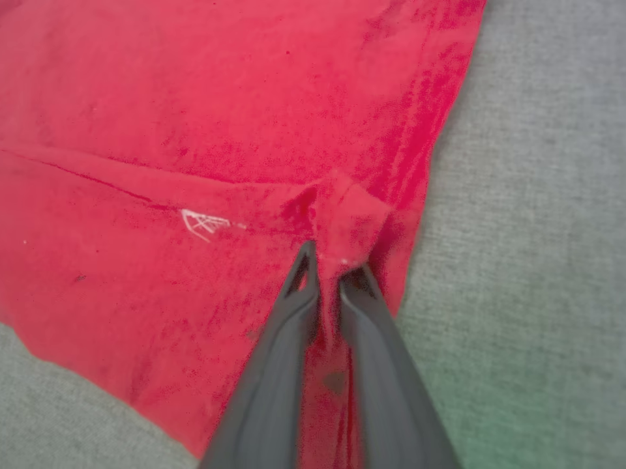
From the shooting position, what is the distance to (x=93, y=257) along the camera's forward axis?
13.0 cm

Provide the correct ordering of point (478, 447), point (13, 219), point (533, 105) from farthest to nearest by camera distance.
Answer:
point (13, 219) → point (533, 105) → point (478, 447)

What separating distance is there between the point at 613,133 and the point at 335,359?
116 millimetres

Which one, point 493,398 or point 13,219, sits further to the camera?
point 13,219

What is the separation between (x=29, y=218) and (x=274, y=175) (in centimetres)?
12.1

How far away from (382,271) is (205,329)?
0.062m

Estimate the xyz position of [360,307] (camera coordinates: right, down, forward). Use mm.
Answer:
(11, 17, 75)

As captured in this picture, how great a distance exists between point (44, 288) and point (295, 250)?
0.361ft

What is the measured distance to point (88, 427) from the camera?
116 mm

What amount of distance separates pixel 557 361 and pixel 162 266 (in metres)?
0.130

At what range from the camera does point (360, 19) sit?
128 millimetres

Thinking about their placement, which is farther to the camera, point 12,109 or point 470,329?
point 12,109

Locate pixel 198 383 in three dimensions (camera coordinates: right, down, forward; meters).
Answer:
(-0.037, 0.048, 0.103)

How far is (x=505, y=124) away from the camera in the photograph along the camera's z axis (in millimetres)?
106

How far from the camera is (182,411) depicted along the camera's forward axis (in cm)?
10.2

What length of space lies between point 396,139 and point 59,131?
167mm

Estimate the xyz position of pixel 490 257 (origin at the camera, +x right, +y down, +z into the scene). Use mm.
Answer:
(54, 7, 95)

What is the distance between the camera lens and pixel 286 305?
78mm

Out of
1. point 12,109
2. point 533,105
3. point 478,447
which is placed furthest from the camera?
point 12,109

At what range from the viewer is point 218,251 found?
115 millimetres

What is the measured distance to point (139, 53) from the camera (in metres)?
0.162

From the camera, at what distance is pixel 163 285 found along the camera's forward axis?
117mm

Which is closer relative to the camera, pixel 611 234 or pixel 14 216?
pixel 611 234
